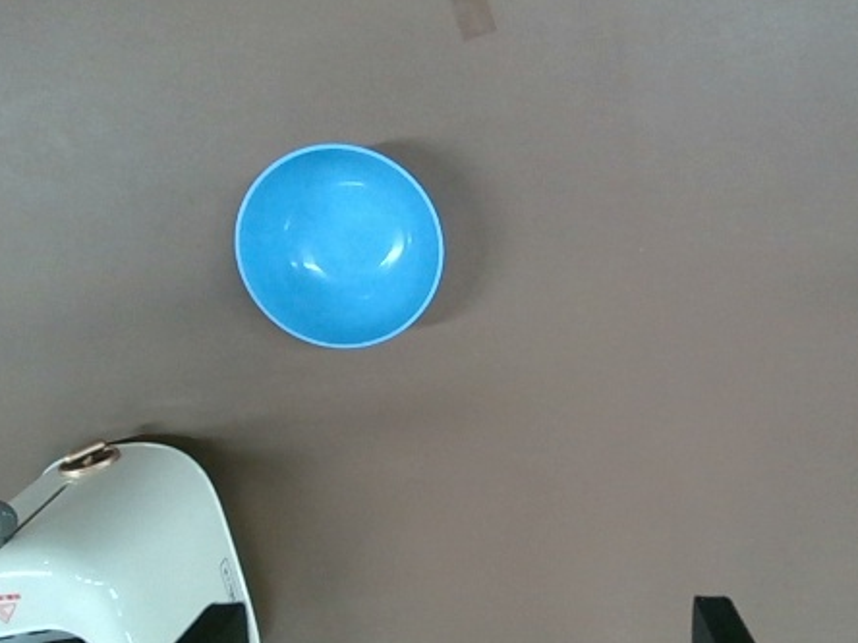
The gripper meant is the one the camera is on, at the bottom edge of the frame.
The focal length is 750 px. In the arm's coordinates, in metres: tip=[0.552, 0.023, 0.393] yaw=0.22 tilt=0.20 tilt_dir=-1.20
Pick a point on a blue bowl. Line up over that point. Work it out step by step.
Blue bowl: pixel (337, 226)
Spot straight below the gripper: (489, 260)
Offset right in the picture ≈ -0.105 m
Offset up in the picture ≈ 0.029 m
Picture right, in the arm's axes = (cos(yaw), sin(yaw)) = (cos(0.22), sin(0.22)) = (0.976, 0.218)
Picture up, in the arm's axes = (-sin(yaw), cos(yaw)) = (-0.218, 0.976)
Move = offset right * picture right + offset up * picture up = -0.105 * (0.976, 0.218) + 0.029 * (-0.218, 0.976) = (-0.109, 0.005) m
Goal = tip + move = (0.552, 0.023) + (-0.109, 0.005) = (0.443, 0.028) m
Distance to move = sqrt((-0.109)^2 + 0.005^2) = 0.109 m
Already lined up (within 0.02 m)? 0.109 >= 0.02, so no
